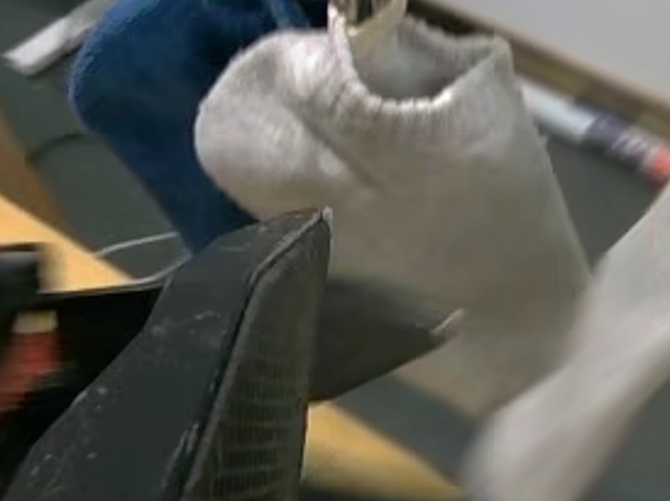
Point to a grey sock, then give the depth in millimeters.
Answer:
(424, 160), 226 millimeters

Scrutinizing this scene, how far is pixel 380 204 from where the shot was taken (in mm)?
237

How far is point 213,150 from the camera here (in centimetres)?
24.1

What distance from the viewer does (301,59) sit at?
22.2 centimetres

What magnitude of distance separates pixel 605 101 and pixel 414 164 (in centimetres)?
105.3

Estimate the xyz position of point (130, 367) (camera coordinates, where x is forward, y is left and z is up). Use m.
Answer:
(0.078, 0.015, -0.009)

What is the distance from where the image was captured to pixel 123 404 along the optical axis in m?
0.074

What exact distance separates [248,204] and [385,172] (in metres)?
0.040

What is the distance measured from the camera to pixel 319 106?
222mm

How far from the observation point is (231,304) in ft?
0.272

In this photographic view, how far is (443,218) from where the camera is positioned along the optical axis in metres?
0.240

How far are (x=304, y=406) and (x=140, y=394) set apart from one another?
0.079 ft

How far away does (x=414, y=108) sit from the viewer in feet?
0.717

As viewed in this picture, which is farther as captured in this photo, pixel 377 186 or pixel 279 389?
pixel 377 186

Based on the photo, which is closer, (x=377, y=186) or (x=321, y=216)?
(x=321, y=216)

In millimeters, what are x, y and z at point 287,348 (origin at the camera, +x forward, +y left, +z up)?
(89, 4, -9)
